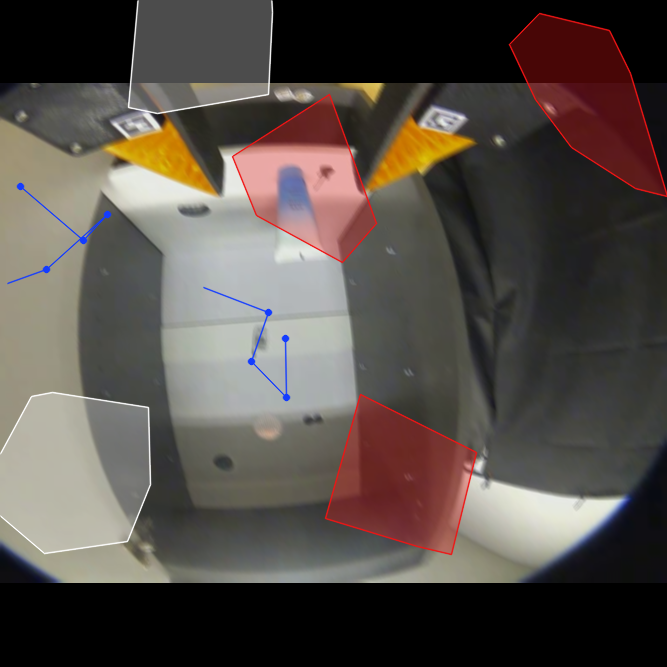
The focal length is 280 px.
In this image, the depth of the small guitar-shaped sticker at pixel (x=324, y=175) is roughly 276 mm.
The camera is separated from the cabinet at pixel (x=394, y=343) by 343 mm.
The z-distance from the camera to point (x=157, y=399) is 374 mm.
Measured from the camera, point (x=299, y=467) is 483 mm away.
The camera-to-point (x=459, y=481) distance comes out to 220 mm.
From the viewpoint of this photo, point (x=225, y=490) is 446 mm away.
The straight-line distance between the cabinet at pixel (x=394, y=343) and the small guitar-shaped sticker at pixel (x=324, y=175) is 246 mm.
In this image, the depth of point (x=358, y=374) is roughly 485 mm.
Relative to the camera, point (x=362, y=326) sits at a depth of 443 mm.
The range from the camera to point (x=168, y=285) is 430 mm.
